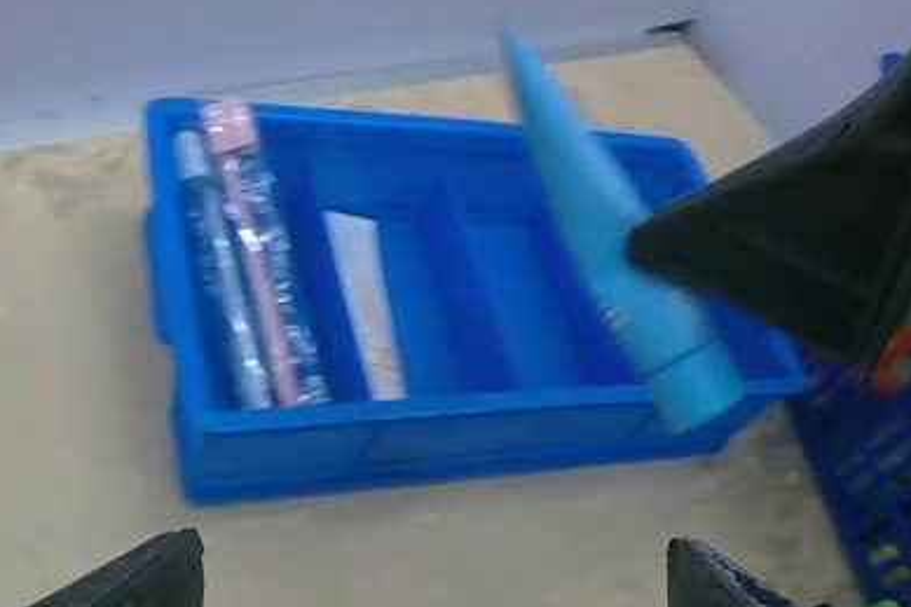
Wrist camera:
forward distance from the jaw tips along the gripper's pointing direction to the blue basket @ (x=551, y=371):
315 millimetres
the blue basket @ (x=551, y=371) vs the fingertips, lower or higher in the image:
higher
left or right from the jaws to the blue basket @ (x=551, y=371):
right
